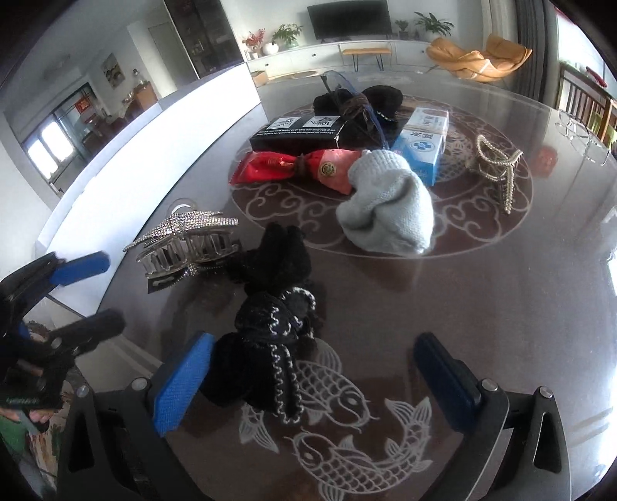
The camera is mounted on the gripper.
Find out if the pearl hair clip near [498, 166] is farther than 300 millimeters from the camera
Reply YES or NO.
NO
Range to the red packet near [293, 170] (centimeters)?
~21.3 centimeters
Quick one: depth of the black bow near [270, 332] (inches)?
~3.9 inches
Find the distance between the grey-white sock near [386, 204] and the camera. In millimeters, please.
~127 millimeters
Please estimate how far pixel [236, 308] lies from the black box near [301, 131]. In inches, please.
~7.3 inches
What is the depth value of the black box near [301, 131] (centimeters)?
~22.2 centimeters
